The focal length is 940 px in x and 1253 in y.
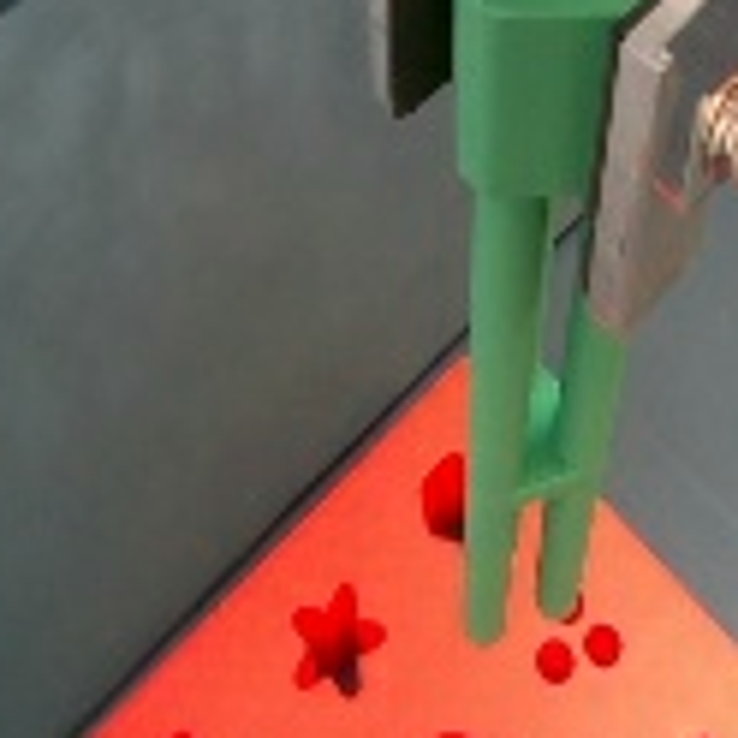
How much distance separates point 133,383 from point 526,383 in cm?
27.9

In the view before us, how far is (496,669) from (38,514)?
0.657ft

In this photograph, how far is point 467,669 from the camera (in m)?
0.371

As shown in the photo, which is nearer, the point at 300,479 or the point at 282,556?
the point at 282,556

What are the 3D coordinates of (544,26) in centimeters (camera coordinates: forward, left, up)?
(12.7, -2.4, 3.6)

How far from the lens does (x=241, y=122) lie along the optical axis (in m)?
0.442

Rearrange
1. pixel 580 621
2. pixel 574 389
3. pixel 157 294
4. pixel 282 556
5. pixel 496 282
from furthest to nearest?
pixel 157 294 > pixel 282 556 > pixel 580 621 > pixel 574 389 > pixel 496 282

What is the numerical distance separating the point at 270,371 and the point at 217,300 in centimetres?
3.7

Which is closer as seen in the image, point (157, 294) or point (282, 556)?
point (282, 556)

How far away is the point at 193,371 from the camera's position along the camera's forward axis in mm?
438

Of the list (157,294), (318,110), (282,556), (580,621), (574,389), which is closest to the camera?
(574,389)

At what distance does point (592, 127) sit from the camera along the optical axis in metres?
0.134

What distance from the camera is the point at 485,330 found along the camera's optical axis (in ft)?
0.569

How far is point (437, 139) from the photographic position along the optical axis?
48.8cm

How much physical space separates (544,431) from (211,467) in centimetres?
26.0

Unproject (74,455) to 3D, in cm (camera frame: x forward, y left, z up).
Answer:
(41.7, 12.6, -2.8)

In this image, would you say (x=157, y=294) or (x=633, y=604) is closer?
(x=633, y=604)

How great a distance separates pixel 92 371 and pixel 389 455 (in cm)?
13.2

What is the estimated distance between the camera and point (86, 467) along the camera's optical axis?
1.377 ft

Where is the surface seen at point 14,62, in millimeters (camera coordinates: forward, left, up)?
(400, 146, 96)

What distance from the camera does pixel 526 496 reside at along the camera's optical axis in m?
0.205

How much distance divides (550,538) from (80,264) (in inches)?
10.30

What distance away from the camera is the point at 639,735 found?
35.3 cm
